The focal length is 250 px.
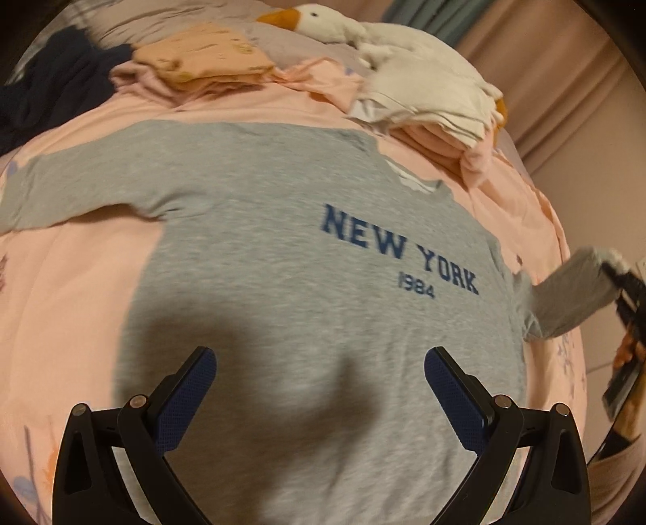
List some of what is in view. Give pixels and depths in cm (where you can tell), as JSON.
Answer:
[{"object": "plush goose", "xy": [334, 20]}, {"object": "pink bedspread", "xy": [81, 291]}, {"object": "grey sweatshirt", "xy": [282, 263], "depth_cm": 18.7}]

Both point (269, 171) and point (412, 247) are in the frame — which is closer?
point (269, 171)

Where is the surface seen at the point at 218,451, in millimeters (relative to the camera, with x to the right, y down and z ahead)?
(-61, 102, 112)

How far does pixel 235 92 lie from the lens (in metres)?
0.29

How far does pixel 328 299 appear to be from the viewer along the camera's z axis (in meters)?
0.19

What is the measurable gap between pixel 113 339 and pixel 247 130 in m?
0.25

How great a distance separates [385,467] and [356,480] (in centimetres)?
2.5

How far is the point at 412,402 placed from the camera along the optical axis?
0.17m

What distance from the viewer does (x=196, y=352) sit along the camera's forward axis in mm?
95

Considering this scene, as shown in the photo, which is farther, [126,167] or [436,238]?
[436,238]

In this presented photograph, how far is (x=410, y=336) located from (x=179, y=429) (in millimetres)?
186

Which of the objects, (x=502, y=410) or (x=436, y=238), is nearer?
(x=502, y=410)

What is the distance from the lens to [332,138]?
291 millimetres

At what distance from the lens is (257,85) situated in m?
0.32

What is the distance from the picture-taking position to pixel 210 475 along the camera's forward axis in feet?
0.34

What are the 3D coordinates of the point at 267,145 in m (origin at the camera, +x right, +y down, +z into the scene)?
(-0.060, -0.145, 0.243)

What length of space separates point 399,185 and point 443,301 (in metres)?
0.16

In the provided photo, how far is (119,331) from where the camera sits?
0.12m
